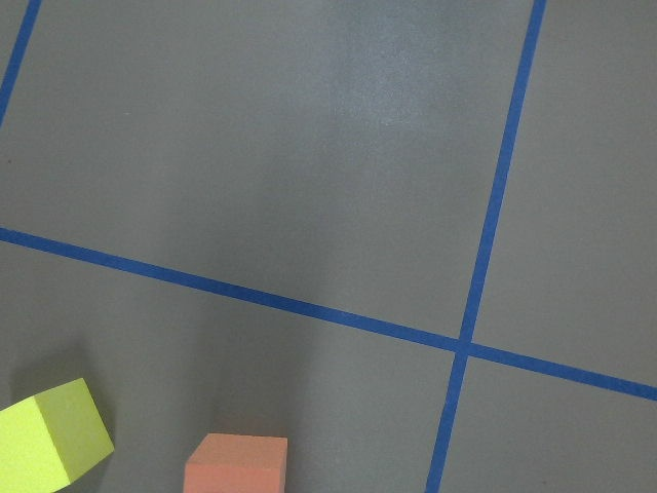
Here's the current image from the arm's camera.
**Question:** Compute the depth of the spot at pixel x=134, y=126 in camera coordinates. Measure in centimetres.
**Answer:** 37.5 cm

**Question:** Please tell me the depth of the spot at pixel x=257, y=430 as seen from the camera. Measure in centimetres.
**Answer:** 35.7 cm

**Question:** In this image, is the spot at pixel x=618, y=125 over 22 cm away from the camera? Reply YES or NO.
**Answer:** YES

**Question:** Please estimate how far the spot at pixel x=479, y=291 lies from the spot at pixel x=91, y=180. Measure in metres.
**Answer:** 0.315 m

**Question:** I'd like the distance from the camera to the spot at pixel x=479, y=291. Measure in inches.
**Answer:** 14.4 in

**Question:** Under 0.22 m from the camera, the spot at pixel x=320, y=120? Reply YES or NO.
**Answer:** NO

